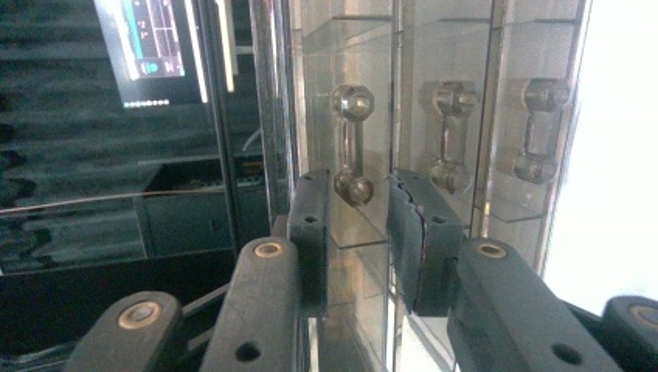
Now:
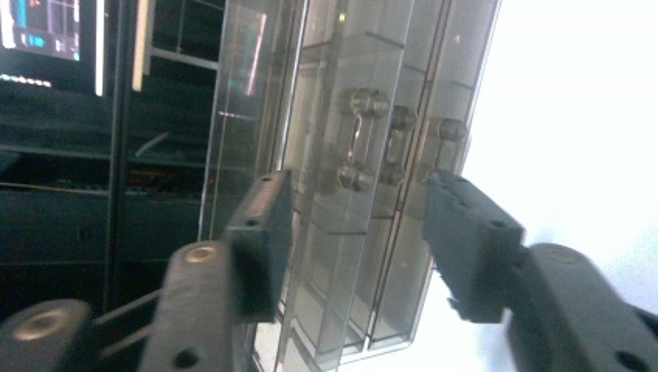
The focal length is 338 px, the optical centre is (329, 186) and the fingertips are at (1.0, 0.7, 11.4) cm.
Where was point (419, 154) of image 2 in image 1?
[496, 137]
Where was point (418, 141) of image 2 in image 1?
[491, 121]
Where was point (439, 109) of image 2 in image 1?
[522, 65]
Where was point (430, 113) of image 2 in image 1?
[506, 75]
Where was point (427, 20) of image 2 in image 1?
out of view
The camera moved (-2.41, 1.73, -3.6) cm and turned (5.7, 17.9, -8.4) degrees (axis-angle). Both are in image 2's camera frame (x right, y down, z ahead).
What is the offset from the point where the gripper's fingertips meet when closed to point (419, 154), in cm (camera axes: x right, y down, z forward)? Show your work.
In image 1: (496, 137)
Lens distortion: small
Corrected for the turn = (496, 137) rotated by (-5.7, -17.9, 8.4) degrees = (381, 189)
Parallax in x = 381 - 419 = -38 px
Pixels from centre = 381 - 329 = 52 px
Depth = (focal length · move right - pixels from centre · move ahead) / parallax = (338 · (-2.41) - 52 · (-3.6)) / (-38) = (-814.58 - (-187.2)) / (-38) = -627.38 / (-38) = 16.5 cm
Right of the camera = (x - centre x) · depth / focal length = (419 - 329) · 16.5 / 338 = 4.4 cm
Down from the camera = (y - centre y) · depth / focal length = (154 - 186) · 16.5 / 338 = -1.6 cm
From the fingertips = (right, down, depth) - fingertips = (4.4, -1.6, 16.5) - (1.0, 0.7, 11.4) = (3.4, -2.3, 5.1) cm
Between the fingers? no
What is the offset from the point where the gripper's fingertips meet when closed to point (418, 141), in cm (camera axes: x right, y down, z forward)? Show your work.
In image 1: (491, 121)
Lens distortion: small
Corrected for the turn = (491, 121) rotated by (-5.7, -17.9, 8.4) degrees = (378, 174)
Parallax in x = 378 - 418 = -40 px
Pixels from centre = 378 - 329 = 49 px
Depth = (focal length · move right - pixels from centre · move ahead) / parallax = (338 · (-2.41) - 49 · (-3.6)) / (-40) = (-814.58 - (-176.4)) / (-40) = -638.18 / (-40) = 16.0 cm
Right of the camera = (x - centre x) · depth / focal length = (418 - 329) · 16.0 / 338 = 4.2 cm
Down from the camera = (y - centre y) · depth / focal length = (141 - 186) · 16.0 / 338 = -2.1 cm
From the fingertips = (right, down, depth) - fingertips = (4.2, -2.1, 16.0) - (1.0, 0.7, 11.4) = (3.2, -2.8, 4.6) cm
Between the fingers? no
